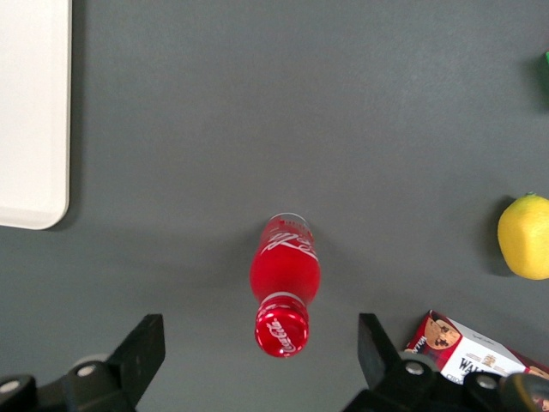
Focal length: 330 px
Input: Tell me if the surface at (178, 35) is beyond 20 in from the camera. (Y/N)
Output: N
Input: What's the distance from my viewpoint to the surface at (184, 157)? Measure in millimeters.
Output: 336 mm
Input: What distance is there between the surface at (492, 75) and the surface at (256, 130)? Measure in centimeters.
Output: 23.8 cm
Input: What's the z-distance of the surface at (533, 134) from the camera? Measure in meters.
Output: 0.328 m
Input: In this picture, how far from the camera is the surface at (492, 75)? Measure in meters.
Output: 0.319 m
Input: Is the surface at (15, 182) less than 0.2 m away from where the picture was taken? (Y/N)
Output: N
